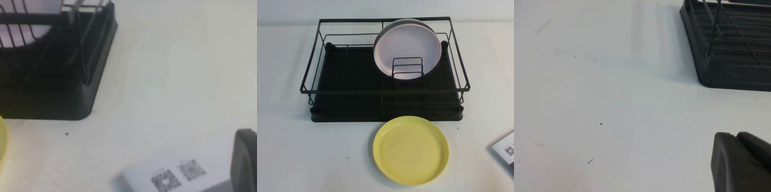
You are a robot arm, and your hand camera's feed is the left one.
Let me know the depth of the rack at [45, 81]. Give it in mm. Roughly 377 mm from the viewpoint.
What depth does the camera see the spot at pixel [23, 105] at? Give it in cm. Roughly 37.3 cm.
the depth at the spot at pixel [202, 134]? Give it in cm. That's 35.1 cm.
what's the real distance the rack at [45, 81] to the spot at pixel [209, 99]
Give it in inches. roughly 7.9 in
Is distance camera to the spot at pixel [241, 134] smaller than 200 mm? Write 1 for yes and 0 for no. 1
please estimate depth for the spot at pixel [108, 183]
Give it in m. Depth: 0.298 m.
